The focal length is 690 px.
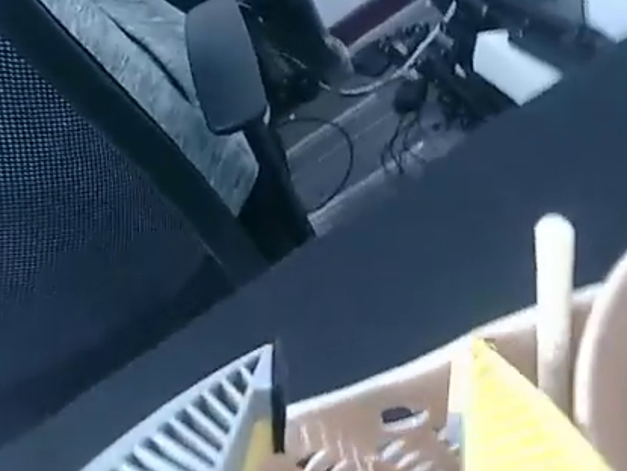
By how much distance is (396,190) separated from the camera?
39.6cm

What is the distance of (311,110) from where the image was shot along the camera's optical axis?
4.646ft

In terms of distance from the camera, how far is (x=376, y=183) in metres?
1.23

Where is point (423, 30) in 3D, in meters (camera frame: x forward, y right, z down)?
(1.390, 0.222, -0.411)

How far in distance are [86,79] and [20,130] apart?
0.06 metres

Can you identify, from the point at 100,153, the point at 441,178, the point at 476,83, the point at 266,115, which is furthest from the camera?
the point at 476,83

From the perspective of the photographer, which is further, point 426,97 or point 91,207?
point 426,97

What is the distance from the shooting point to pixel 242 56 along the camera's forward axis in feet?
2.21

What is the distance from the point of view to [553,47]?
1065 mm

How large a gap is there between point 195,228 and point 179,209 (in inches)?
1.12

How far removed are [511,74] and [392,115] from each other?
10.19 inches

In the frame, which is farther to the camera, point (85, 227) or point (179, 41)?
point (179, 41)

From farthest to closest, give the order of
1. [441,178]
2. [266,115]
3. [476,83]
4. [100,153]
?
[476,83], [266,115], [100,153], [441,178]

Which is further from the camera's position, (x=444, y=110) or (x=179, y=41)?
(x=444, y=110)

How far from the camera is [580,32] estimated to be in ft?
3.40

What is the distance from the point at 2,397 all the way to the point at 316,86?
97.4 centimetres

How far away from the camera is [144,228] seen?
570 mm

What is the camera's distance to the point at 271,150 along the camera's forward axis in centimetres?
72.4

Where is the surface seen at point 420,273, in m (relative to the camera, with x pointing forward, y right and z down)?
(0.354, 0.055, 0.020)

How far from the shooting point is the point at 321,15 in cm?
145.5

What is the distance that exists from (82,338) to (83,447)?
11.26 inches

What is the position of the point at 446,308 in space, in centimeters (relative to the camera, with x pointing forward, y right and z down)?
(33.6, 6.5, 3.6)

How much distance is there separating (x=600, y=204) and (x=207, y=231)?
0.35 metres
